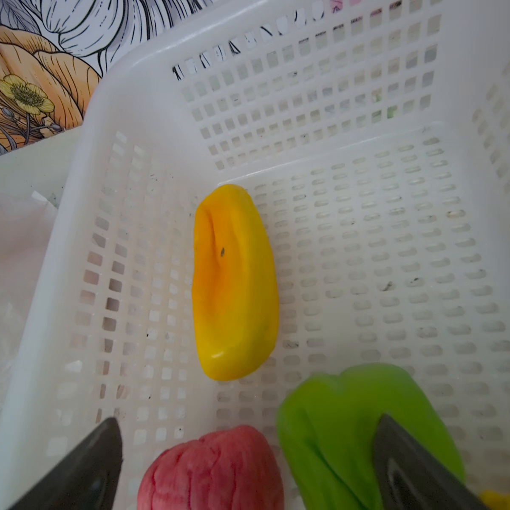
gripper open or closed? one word Open
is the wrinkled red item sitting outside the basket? No, the wrinkled red item is inside the basket.
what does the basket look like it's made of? It looks like white molded plastic.
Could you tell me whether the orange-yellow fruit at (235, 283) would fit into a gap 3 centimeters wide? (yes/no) No.
